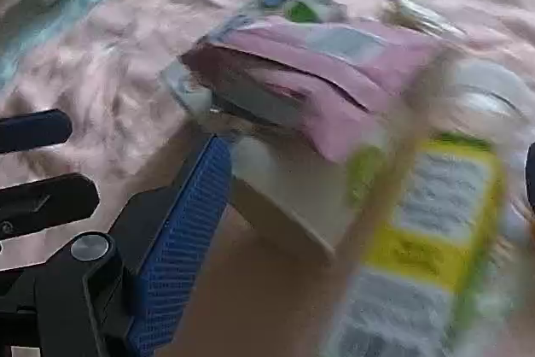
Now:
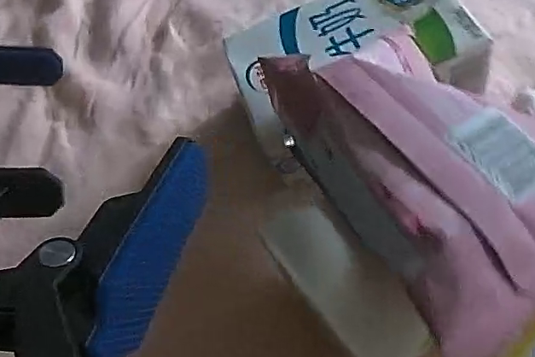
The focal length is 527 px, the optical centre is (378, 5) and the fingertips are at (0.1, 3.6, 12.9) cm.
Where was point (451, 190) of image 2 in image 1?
[309, 68]
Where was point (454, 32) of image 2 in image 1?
[315, 9]
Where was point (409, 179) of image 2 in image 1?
[283, 72]
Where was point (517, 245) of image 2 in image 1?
[361, 86]
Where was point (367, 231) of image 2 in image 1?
[267, 114]
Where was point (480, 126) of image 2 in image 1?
[324, 34]
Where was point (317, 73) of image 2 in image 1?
[217, 44]
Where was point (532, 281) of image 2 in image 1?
[377, 103]
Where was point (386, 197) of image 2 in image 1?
[270, 87]
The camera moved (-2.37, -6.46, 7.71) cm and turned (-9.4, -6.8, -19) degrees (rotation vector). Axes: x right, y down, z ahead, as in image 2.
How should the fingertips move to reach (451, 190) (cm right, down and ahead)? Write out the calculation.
Same point in image 1: (309, 68)
Lens distortion: small
With the camera's turn undone = (309, 68) rotated by (9.4, 6.8, 19) degrees = (369, -33)
Shift in y = -33 − 190 = -223 px
Pixels from centre = -33 − 5 = -38 px
Depth = (focal length × move down − pixels from centre × move ahead) ÷ shift = (527 × (-6.46) − (-38) × 7.71) ÷ (-223) = (-3404.42 − (-292.98)) ÷ (-223) = -3111.44 ÷ (-223) = 14.0 cm
Right of the camera ≈ 2.0 cm
Down from the camera ≈ 5.1 cm
From the fingertips = (right, down, depth) − fingertips = (2.0, 5.1, 14.0) − (0.1, 3.6, 12.9) = (1.9, 1.5, 1.1) cm
Between the fingers? maybe
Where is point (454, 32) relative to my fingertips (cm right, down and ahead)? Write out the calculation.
Same point in image 1: (315, 9)
Lens distortion: small
With the camera's turn undone = (315, 9) rotated by (9.4, 6.8, 19) degrees = (393, -87)
Shift in y = -87 − 32 = -119 px
Pixels from centre = -87 − 5 = -92 px
Depth = (focal length × move down − pixels from centre × move ahead) ÷ shift = (527 × (-6.46) − (-92) × 7.71) ÷ (-119) = (-3404.42 − (-709.32)) ÷ (-119) = -2695.1 ÷ (-119) = 22.6 cm
Right of the camera = (x − centre x) × depth ÷ focal length = (454 − 378) × 22.6 ÷ 527 = 3.3 cm
Down from the camera = (y − centre y) × depth ÷ focal length = (32 − 5) × 22.6 ÷ 527 = 1.2 cm
From the fingertips = (right, down, depth) − fingertips = (3.3, 1.2, 22.6) − (0.1, 3.6, 12.9) = (3.2, -2.4, 9.7) cm
Between the fingers? no
